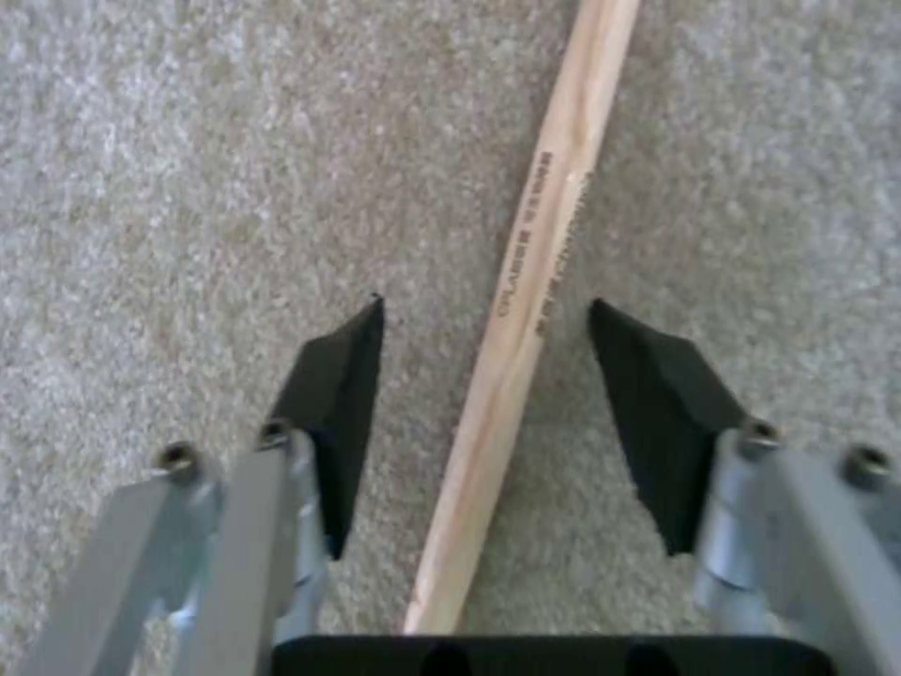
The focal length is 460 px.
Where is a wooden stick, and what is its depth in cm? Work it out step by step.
Position in the image: (573, 125)
Edge pixels: (493, 308), (545, 323)
Apparent size = √((545 - 493)² + (323 - 308)²) = 54 px
Real size ≈ 1.3 cm
Distance from the camera = focal length × real size / apparent size = 460 × 1.3 / 54 = 11.1 cm
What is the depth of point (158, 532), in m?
0.069
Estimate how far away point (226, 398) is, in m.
0.144
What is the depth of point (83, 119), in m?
0.153
